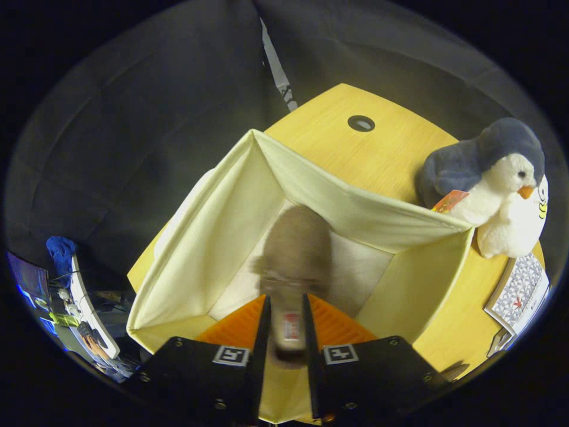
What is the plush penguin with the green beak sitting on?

The penguin's beak is orange, not green, and it is sitting on the wooden table.

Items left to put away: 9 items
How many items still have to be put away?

There are 9 items left to put away.

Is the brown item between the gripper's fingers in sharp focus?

No, it looks blurred

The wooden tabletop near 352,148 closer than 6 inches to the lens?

No.

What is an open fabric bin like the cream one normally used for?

Storing and organising things

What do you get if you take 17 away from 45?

28

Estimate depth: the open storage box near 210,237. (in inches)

Its depth is about 7.3 inches.

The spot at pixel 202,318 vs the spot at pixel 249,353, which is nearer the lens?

Looks like the spot at pixel 249,353.

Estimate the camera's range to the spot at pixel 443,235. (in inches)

That's 4.5 inches.

